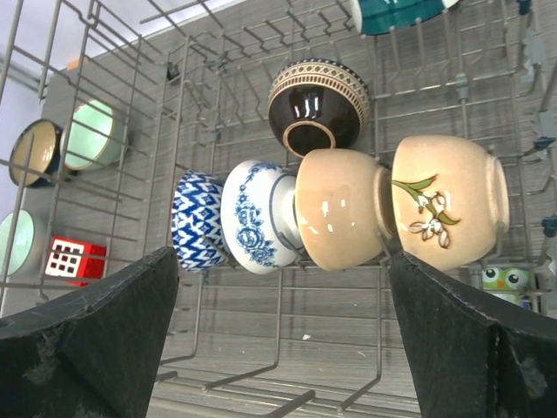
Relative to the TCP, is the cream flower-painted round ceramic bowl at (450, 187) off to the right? yes
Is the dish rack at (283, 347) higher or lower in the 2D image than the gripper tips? In the 2D image, the dish rack at (283, 347) appears lower than the gripper tips.
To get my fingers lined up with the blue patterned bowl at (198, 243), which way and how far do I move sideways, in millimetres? From here, 89 millimetres to the left.
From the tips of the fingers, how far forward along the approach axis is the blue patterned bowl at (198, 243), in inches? 5.5 inches or so.
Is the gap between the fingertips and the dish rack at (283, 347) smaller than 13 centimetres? no
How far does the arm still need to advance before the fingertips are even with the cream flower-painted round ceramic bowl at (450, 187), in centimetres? About 10.0 centimetres.
